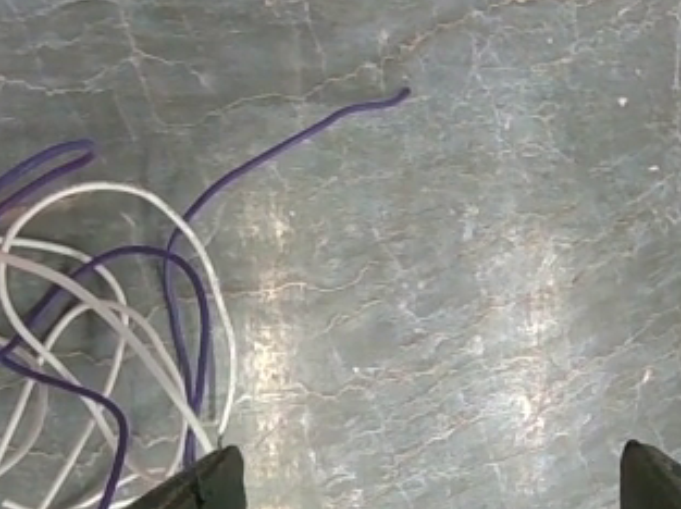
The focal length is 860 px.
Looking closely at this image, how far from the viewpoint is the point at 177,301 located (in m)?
0.232

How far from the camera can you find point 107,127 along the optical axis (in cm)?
22.1

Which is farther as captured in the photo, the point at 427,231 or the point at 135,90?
the point at 427,231

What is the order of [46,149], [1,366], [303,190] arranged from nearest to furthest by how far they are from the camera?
[46,149], [1,366], [303,190]

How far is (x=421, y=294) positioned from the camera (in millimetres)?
258

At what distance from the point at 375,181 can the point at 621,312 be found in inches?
4.04

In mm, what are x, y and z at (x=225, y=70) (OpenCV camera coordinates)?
(-29, -46, 230)

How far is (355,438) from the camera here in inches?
10.07

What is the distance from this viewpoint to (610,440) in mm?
292

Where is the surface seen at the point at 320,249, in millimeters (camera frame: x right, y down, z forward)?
(-5, -1, 245)

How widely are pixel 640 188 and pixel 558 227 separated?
35mm

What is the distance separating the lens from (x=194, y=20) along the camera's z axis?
22.6cm

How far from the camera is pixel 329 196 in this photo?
0.244 meters

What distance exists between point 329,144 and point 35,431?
0.108 meters

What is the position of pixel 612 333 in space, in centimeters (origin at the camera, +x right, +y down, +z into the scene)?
(9.4, 2.7, 28.6)

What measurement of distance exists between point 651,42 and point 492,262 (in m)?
0.090

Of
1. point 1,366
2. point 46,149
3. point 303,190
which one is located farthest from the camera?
point 303,190

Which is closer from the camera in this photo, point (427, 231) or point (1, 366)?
point (1, 366)

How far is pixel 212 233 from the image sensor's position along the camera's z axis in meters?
0.234

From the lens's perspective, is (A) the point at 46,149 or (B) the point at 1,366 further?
(B) the point at 1,366

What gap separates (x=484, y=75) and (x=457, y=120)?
1.6 centimetres

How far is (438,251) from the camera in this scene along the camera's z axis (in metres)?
0.258

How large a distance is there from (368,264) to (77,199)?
0.080 m
